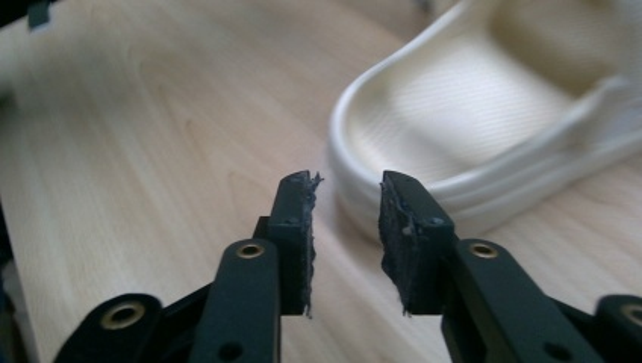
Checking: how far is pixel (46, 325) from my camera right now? 0.167 meters
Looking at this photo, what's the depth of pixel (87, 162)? 0.221 meters
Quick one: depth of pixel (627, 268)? 0.142 meters
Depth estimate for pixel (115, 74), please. 0.264 meters
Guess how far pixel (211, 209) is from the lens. 0.187 meters
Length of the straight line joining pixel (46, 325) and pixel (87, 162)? 0.103 meters
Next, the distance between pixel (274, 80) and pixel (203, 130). 0.061 meters
